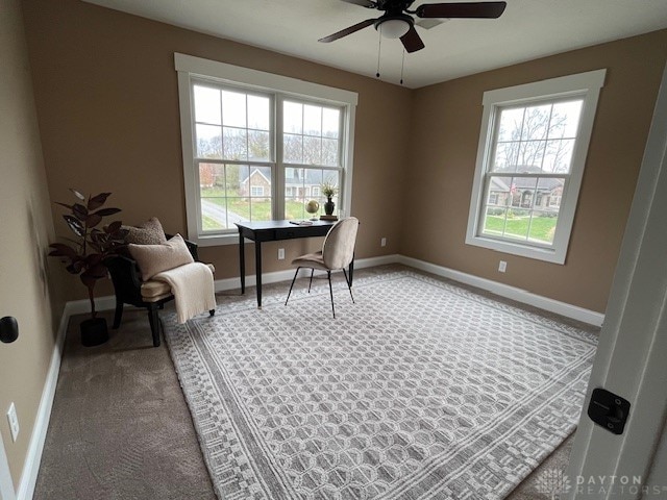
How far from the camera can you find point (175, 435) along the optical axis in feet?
5.23

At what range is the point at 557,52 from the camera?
3070 millimetres

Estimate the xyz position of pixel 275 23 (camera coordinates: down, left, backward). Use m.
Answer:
(-1.94, 0.49, -2.72)

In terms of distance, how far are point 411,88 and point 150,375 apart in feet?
14.9

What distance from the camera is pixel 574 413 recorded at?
1.86 m

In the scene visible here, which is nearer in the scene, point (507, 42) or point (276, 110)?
point (507, 42)

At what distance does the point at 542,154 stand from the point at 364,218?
7.17 feet

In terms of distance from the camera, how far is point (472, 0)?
7.47 feet

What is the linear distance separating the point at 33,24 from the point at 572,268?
5.03m

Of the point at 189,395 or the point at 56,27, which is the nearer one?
the point at 189,395

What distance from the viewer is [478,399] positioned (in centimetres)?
194

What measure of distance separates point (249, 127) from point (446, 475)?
11.2 feet

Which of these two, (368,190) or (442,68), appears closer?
(442,68)

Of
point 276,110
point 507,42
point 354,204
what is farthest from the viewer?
point 354,204

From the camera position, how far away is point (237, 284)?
11.9 ft

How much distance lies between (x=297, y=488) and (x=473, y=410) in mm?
1086

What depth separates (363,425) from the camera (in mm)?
1694

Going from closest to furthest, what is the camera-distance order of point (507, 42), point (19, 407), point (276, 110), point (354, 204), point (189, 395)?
1. point (19, 407)
2. point (189, 395)
3. point (507, 42)
4. point (276, 110)
5. point (354, 204)

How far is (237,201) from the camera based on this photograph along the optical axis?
355 centimetres

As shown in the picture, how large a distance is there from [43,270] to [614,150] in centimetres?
456

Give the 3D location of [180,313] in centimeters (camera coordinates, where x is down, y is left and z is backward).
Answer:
(47, 115, -239)

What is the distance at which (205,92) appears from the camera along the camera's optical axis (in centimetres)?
317

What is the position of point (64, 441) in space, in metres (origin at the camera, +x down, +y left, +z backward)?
(0.92, 1.30, -1.54)
